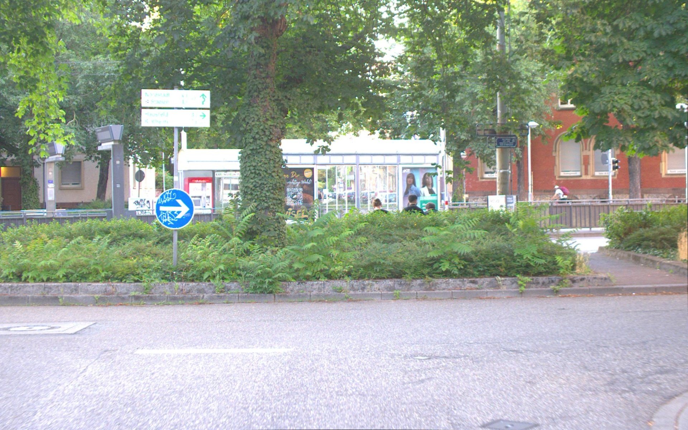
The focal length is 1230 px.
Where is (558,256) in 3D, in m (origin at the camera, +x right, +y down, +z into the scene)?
(3.20, 0.67, 18.14)

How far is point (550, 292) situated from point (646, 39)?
540 centimetres

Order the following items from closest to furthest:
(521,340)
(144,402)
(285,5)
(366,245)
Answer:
(144,402), (521,340), (285,5), (366,245)

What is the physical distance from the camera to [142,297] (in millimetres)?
17521

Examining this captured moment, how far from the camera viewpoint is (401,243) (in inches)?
806

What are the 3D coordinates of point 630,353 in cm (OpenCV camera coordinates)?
(264, 130, 1124)

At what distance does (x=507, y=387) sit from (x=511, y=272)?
8744 millimetres

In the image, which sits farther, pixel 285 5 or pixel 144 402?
pixel 285 5

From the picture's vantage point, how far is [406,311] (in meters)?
15.5

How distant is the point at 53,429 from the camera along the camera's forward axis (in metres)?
7.80

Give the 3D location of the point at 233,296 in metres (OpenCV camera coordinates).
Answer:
(-1.55, 1.21, 17.49)

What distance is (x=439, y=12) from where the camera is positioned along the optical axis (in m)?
22.0

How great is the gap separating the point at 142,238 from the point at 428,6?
637 cm

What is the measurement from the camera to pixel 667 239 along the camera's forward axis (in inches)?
903

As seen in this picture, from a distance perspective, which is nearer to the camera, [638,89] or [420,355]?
[420,355]

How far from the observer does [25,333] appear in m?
13.4

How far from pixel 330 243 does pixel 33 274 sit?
176 inches

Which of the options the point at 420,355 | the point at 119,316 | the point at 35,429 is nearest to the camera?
the point at 35,429

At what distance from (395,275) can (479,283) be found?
4.00 ft

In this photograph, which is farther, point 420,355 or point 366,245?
point 366,245

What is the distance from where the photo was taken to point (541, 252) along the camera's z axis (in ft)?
59.1

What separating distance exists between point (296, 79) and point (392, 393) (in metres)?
12.4

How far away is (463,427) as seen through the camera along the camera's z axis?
795 centimetres
